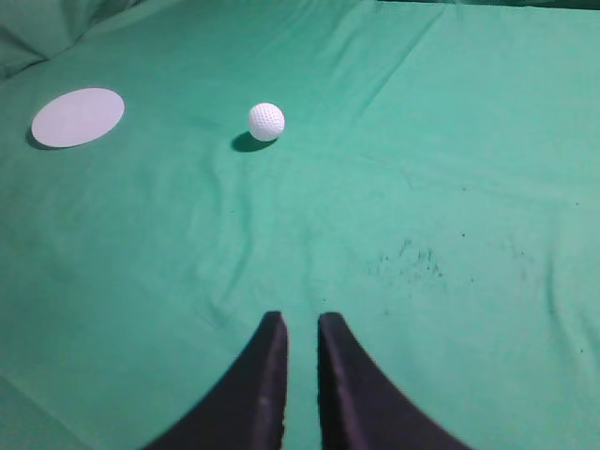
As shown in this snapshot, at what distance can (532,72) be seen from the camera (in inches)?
19.76

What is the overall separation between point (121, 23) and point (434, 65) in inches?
23.62

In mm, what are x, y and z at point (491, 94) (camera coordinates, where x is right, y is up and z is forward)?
(201, 121, 490)

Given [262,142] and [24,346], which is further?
[262,142]

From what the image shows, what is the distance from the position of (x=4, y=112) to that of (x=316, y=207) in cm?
55.0

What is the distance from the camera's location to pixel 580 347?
0.940 feet

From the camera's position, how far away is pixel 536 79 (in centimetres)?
49.2

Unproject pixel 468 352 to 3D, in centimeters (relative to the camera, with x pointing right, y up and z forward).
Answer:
(10.7, -9.3, 29.8)

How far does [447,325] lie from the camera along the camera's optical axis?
314 mm

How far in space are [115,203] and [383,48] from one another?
0.387 meters

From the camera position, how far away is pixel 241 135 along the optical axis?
0.526 metres

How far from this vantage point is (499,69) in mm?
519

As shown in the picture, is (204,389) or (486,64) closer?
(204,389)

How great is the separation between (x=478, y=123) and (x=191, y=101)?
0.357 metres

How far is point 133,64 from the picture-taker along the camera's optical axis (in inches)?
28.70

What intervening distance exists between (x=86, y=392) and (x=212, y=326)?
3.79 inches

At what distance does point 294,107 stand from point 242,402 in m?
0.495

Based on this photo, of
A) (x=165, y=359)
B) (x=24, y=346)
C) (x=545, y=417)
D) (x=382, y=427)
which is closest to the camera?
(x=382, y=427)

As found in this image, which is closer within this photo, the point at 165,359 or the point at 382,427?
the point at 382,427

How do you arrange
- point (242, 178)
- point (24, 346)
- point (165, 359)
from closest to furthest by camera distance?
1. point (165, 359)
2. point (24, 346)
3. point (242, 178)

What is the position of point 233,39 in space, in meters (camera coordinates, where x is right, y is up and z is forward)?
(-0.107, 0.265, 0.726)

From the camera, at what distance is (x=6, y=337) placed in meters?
0.379

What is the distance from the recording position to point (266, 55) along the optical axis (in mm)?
662
